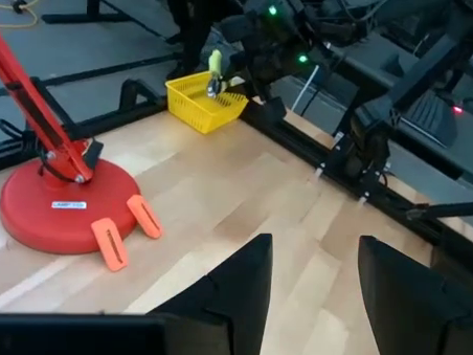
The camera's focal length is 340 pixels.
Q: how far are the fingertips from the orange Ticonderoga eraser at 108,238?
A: About 0.338 metres
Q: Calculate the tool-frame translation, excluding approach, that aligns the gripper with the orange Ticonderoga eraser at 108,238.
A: Left 0.206 metres, down 0.124 metres
